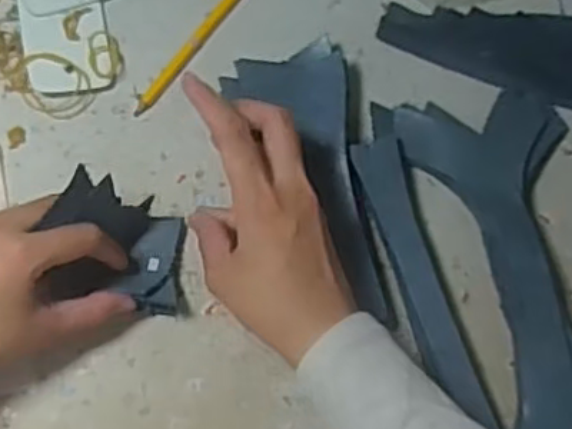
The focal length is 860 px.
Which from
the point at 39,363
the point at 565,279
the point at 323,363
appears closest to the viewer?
the point at 323,363

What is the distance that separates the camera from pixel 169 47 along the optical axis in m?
0.542

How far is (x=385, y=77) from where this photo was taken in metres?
0.560

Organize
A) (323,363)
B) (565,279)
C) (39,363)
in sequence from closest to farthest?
(323,363) → (39,363) → (565,279)

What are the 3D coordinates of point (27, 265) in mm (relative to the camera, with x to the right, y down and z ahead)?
(-125, 25, 409)

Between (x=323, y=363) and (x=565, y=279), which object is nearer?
(x=323, y=363)

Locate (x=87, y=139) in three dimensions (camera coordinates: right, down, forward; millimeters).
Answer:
(-122, -46, 521)

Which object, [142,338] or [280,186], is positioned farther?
[142,338]

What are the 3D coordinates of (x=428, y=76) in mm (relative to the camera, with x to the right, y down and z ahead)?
(88, -88, 561)

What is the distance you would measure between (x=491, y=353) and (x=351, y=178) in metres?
0.127

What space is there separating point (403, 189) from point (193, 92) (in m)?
0.152

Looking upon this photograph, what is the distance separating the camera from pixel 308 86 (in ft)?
1.732

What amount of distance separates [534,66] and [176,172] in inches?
9.24

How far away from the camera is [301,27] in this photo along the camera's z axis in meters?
0.557

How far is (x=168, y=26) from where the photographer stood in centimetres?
54.5

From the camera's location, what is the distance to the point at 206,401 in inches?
19.18

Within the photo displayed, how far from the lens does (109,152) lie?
52.1 centimetres

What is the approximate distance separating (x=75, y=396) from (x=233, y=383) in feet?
0.294

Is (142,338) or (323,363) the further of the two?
(142,338)

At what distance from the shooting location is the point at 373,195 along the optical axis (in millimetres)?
518

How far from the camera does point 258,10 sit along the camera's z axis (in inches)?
21.88

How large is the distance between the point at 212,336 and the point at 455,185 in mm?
172

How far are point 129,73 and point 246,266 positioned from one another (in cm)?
17.6
